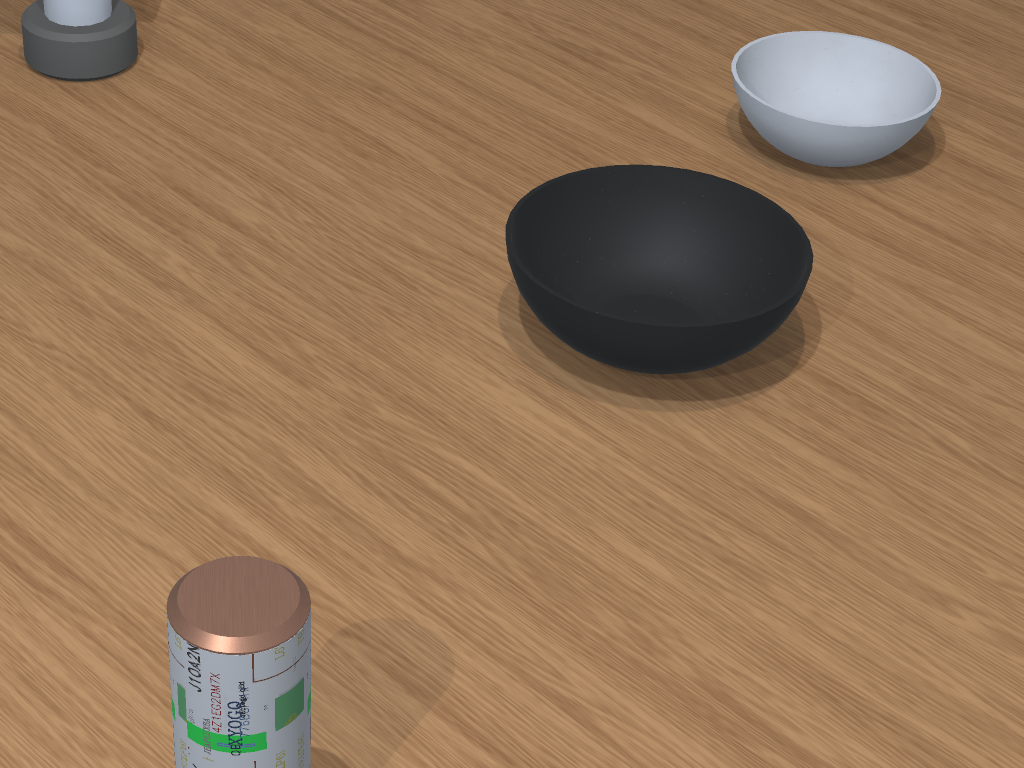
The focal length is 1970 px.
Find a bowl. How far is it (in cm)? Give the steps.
Pixel: (656, 265)
Edge pixels: (511, 269), (811, 269)
Size in pixels = 811 - 511 = 300 px
Physical size ≈ 16.6 cm
Distance from the camera = focal length * physical size / size in pixels = 1970 * 16.6 / 300 = 109.0 cm
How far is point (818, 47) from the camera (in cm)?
135.3
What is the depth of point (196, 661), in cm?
71.4
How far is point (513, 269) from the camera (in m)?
1.072
